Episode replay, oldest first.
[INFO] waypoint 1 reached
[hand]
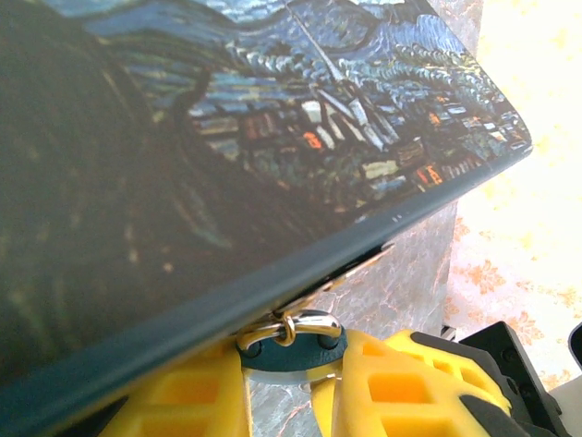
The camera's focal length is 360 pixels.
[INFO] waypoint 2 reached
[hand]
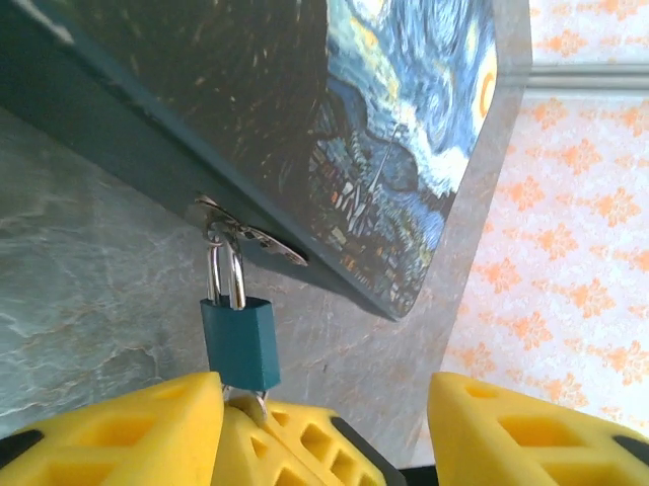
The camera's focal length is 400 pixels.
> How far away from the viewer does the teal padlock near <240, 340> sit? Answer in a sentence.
Its depth is about 0.109 m.
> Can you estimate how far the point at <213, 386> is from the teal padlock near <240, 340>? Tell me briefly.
Roughly 0.022 m in a straight line.
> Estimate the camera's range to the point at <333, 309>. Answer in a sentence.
The depth is 0.270 m.
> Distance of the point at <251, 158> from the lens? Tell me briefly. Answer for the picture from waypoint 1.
Depth: 0.065 m.
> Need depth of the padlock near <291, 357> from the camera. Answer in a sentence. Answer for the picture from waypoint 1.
It's about 0.079 m away.
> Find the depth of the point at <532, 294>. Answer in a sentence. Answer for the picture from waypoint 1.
The depth is 0.552 m.
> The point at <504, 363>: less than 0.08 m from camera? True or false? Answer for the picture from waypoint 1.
false
